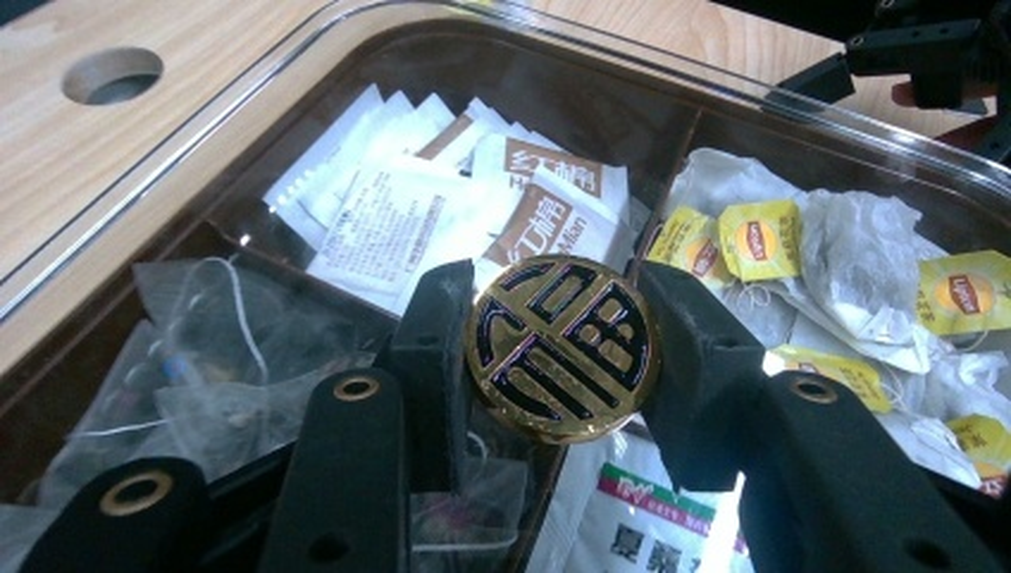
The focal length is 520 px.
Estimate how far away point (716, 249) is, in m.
0.187
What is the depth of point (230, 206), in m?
0.163
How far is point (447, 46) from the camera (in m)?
0.213
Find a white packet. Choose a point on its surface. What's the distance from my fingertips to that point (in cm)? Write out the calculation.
Where the fingertips would meet: at (549, 321), depth ≈ 11.4 cm
White packet: at (511, 158), depth ≈ 20.9 cm
Forward = object depth - fingertip depth = 20.9 - 11.4 = 9.5 cm
Right of the fingertips ≈ -0.7 cm
Down from the fingertips ≈ -5.9 cm
Total distance = sqrt(forward^2 + right^2 + down^2) = sqrt(9.5^2 + (-0.7)^2 + (-5.9)^2) = 11.2 cm
